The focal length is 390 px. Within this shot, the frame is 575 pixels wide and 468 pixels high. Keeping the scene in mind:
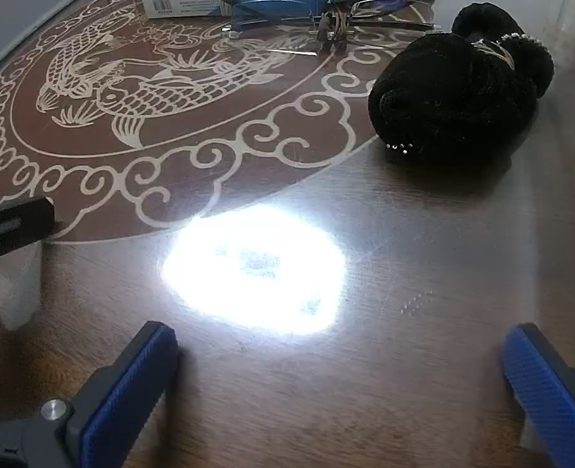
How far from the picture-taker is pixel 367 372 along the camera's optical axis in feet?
0.359

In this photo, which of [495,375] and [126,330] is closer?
[495,375]

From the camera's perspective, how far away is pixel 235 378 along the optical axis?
0.371ft

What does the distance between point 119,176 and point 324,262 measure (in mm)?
103

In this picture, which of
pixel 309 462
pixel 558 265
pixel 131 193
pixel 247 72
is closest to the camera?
pixel 309 462

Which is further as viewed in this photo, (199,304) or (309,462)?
(199,304)

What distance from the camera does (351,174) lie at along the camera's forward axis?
5.97 inches

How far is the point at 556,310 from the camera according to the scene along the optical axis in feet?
0.358

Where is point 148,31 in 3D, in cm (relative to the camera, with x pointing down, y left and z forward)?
(-14.9, 10.9, 25.0)

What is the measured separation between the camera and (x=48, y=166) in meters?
0.178

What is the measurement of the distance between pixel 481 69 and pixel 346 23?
123mm

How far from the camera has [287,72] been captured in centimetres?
19.6

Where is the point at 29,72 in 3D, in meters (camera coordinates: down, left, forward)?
(-0.127, 0.221, 0.250)

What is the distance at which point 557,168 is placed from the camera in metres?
0.142

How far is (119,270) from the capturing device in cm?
13.9

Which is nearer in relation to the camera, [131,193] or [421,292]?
[421,292]

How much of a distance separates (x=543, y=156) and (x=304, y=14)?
17.2 cm

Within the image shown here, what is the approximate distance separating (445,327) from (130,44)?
269 millimetres

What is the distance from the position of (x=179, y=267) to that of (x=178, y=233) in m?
0.015

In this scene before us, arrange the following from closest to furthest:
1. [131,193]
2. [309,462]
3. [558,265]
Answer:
[309,462]
[558,265]
[131,193]

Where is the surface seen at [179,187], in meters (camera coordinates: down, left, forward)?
(-0.019, 0.046, 0.158)

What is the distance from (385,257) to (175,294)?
0.074 m

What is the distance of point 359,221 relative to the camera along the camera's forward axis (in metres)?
0.139
